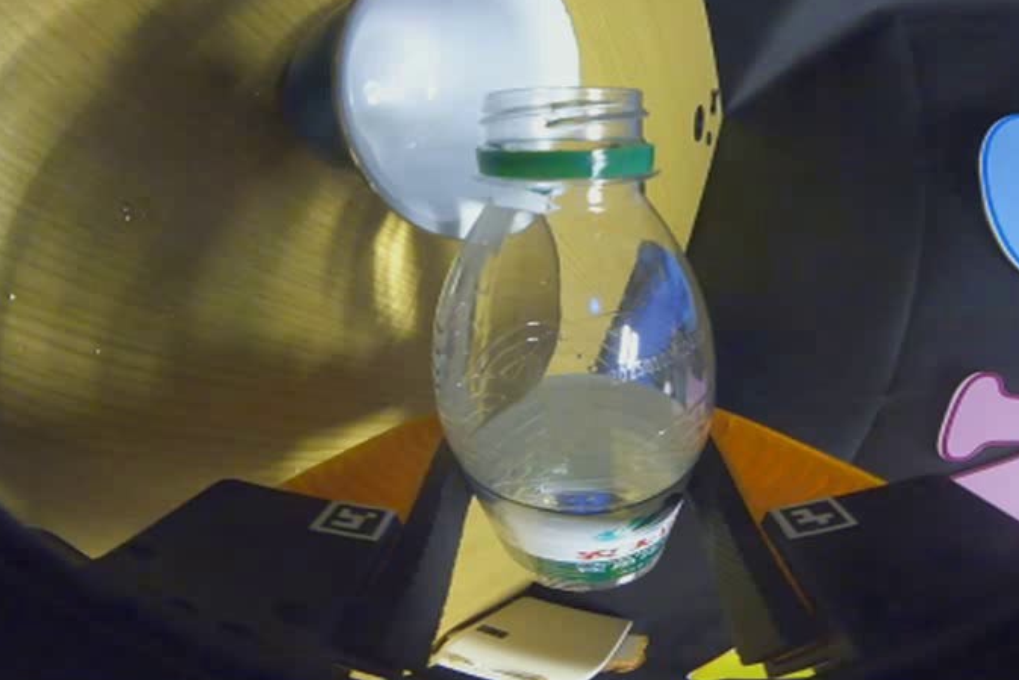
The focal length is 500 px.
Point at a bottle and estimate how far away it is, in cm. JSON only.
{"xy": [570, 324], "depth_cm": 9.3}
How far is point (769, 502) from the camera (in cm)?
8.7
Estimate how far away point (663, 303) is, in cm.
9.8
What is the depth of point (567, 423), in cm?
9.7
